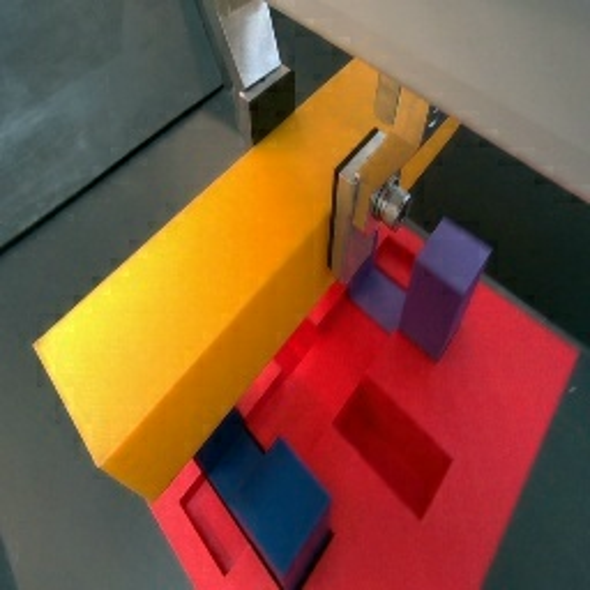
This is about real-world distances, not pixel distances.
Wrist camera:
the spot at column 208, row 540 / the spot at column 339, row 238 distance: 6in
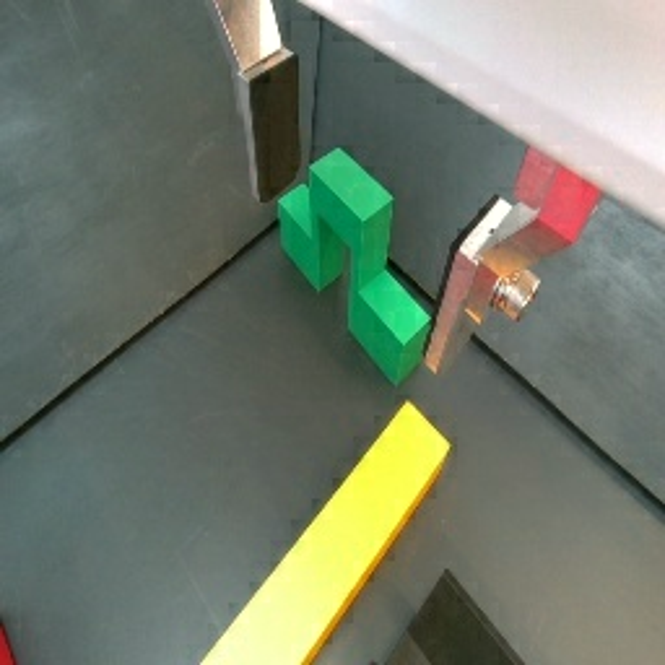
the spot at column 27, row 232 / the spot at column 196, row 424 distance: 7in
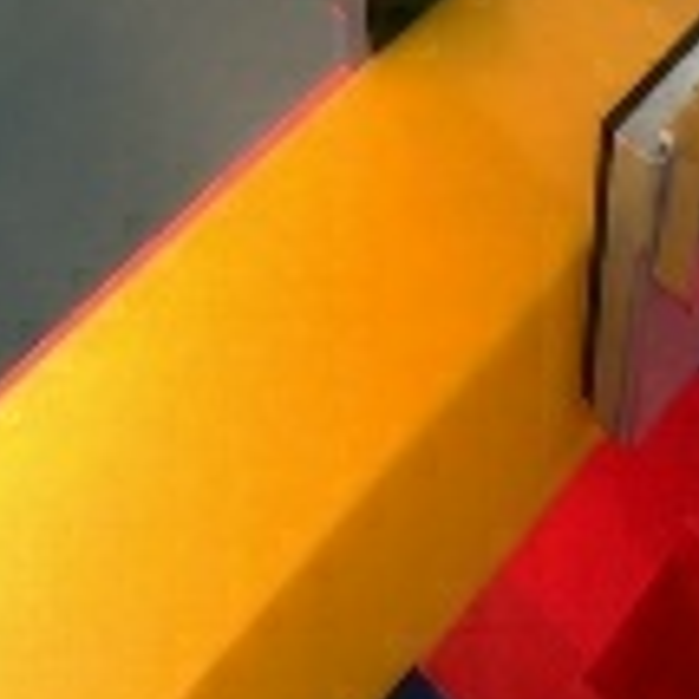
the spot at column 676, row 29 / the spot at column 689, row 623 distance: 4in
